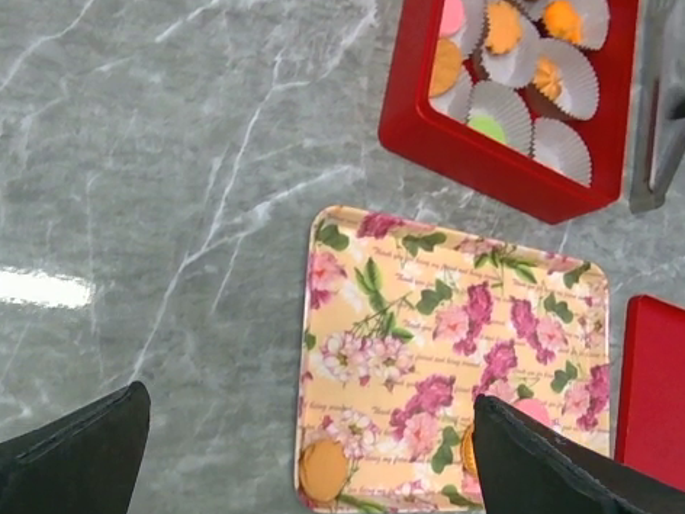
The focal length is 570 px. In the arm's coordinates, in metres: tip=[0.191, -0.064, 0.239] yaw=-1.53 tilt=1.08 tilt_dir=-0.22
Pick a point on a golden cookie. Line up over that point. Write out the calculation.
Golden cookie: at (447, 57)
Going straight down, the gripper lands at: (160, 407)
Offset right in the picture ≈ 0.195 m
Offset up in the picture ≈ 0.275 m
Picture right, in the arm's axes = (cos(yaw), sin(yaw)) = (cos(-1.53), sin(-1.53)) = (0.041, -0.999)
Picture up, in the arm's axes = (-sin(yaw), cos(yaw)) = (0.999, 0.041)
Move = offset right · picture right + offset up · picture up = 0.195 · (0.041, -0.999) + 0.275 · (0.999, 0.041) = (0.283, -0.184) m
Goal = tip + move = (0.191, -0.064) + (0.283, -0.184) = (0.474, -0.248) m
Distance to move = √(0.283² + (-0.184)²) = 0.338 m
Lined up before moving (within 0.02 m)? 0.338 ≥ 0.02, so no
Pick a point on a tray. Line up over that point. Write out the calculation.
Tray: at (428, 317)
Going straight down, the gripper lands at: (160, 407)
Offset right in the picture ≈ 0.196 m
Offset up in the picture ≈ 0.074 m
Picture right, in the arm's axes = (cos(yaw), sin(yaw)) = (cos(-1.53), sin(-1.53)) = (0.041, -0.999)
Picture up, in the arm's axes = (-sin(yaw), cos(yaw)) = (0.999, 0.041)
Move = offset right · picture right + offset up · picture up = 0.196 · (0.041, -0.999) + 0.074 · (0.999, 0.041) = (0.082, -0.193) m
Goal = tip + move = (0.191, -0.064) + (0.082, -0.193) = (0.273, -0.257) m
Distance to move = √(0.082² + (-0.193)²) = 0.210 m
Lined up before moving (within 0.02 m)? 0.210 ≥ 0.02, so no
